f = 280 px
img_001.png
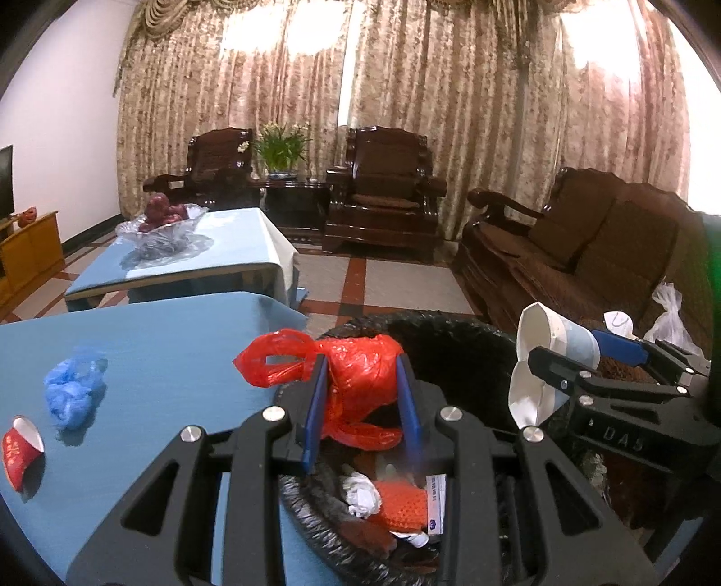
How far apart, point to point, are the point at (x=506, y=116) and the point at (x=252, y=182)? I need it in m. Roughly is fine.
2.4 m.
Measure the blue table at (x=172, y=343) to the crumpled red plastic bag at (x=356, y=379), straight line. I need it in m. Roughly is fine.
0.3 m.
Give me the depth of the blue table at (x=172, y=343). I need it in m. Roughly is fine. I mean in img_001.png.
0.3 m.
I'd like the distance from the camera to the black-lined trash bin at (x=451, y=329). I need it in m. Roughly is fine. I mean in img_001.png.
0.3 m.
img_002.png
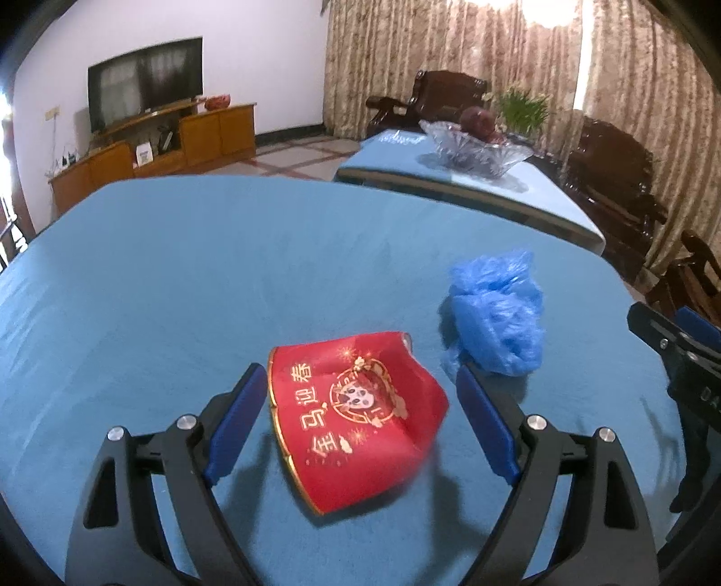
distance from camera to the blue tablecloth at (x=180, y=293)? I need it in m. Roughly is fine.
0.2 m.
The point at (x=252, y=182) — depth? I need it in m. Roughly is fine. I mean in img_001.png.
2.0 m.
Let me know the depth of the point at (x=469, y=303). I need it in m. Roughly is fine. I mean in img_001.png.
1.5 m.
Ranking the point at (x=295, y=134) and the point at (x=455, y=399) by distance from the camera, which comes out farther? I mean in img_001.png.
The point at (x=295, y=134).
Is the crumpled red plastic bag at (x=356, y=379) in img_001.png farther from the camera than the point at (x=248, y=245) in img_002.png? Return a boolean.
False
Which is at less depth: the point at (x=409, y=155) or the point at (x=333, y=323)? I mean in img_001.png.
The point at (x=333, y=323).
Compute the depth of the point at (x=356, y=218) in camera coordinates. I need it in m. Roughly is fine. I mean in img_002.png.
0.3 m.
